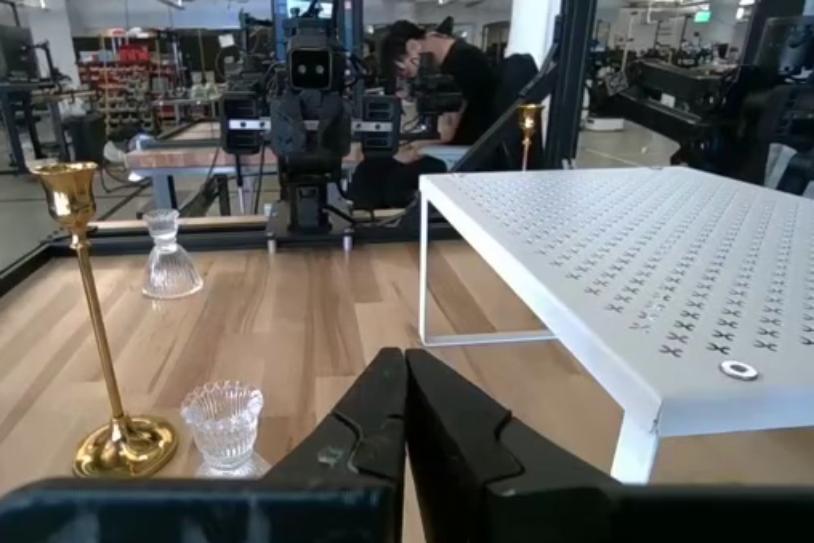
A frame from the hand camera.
(1) Find the distance between the tall gold holder seen at column 127, row 449 and the camera. (in metres) No need to be exact. Tell me briefly.
Solution: Depth: 0.34 m.
(2) how do i move the hand so it points straight at the tall gold holder seen at column 127, row 449, left/right and up/down
(in metres) No need to be exact. Reply in plain English.
Solution: Needs 0.16 m left and 0.16 m down to point at the tall gold holder seen at column 127, row 449.
